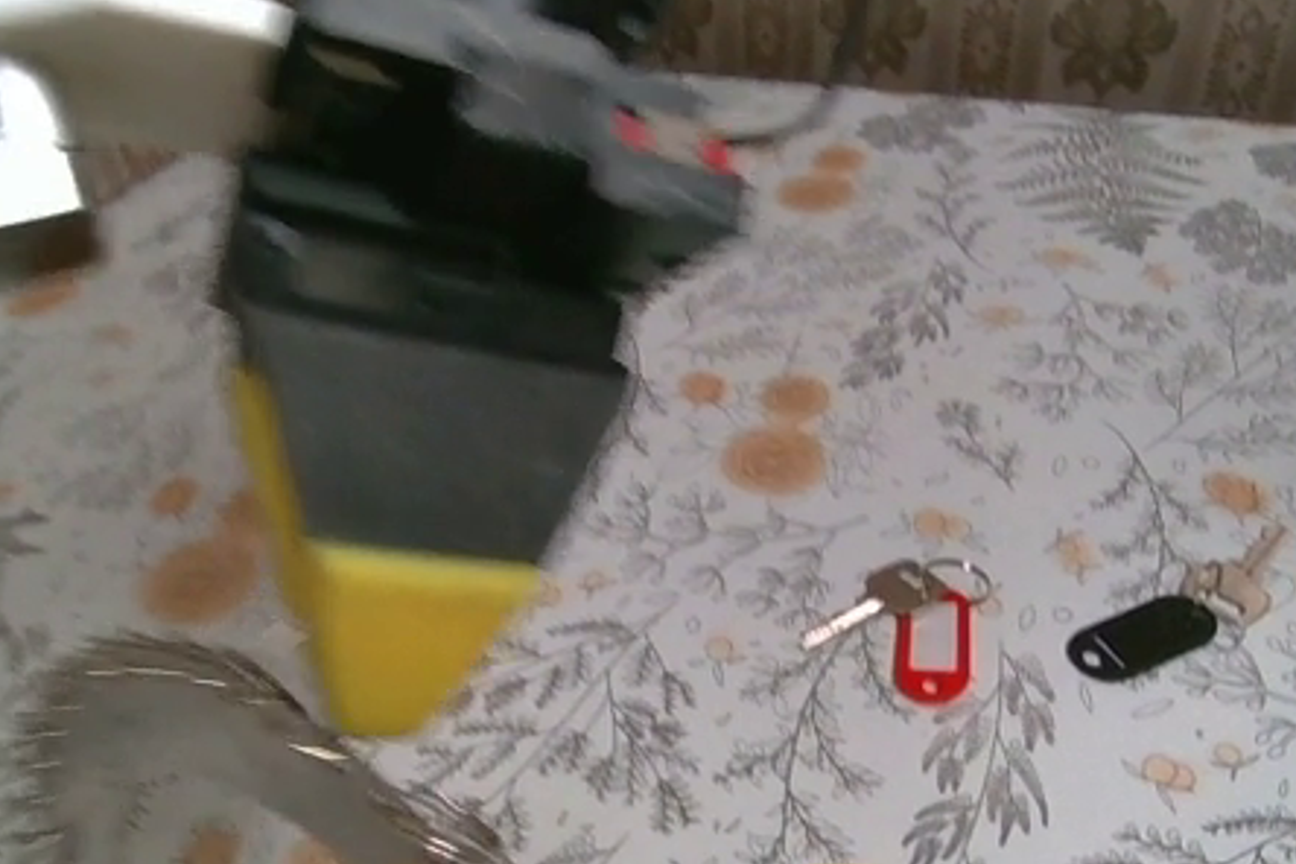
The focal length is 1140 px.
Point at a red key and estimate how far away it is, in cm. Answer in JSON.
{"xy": [941, 678], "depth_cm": 35.1}
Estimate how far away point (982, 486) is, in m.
0.417
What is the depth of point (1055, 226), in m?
0.545
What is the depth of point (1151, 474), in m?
0.411
